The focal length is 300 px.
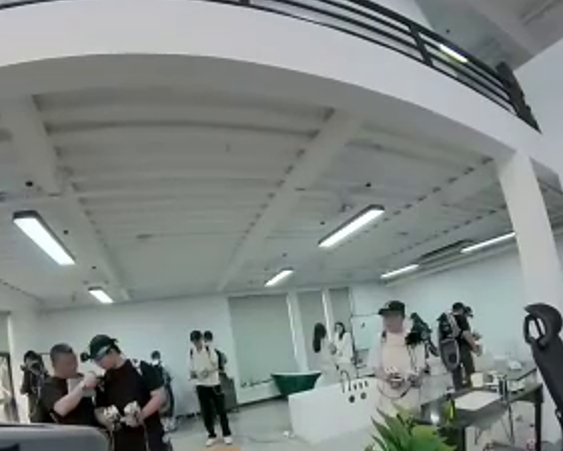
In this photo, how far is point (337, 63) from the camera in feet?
5.449

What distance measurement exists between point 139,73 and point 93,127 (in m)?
0.757

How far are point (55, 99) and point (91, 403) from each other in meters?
1.998

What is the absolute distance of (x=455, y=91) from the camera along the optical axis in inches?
84.07

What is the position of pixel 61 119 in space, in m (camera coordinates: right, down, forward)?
(-1.305, -0.725, 1.688)

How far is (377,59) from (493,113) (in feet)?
4.141

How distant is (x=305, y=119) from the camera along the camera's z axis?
2.247 metres

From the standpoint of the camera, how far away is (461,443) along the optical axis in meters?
1.108

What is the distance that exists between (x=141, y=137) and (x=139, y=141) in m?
0.044

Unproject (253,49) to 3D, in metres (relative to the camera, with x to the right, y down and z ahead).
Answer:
(-0.132, -0.853, 1.468)

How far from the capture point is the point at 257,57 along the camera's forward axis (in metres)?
1.457

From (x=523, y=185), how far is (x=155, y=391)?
3.434 metres

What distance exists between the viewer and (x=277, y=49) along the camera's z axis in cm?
152.8

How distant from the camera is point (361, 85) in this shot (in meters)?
1.667

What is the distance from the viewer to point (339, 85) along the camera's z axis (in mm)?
1636

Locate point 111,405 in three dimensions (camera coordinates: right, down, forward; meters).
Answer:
(-1.240, 1.184, 1.707)

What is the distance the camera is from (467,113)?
209.2 cm
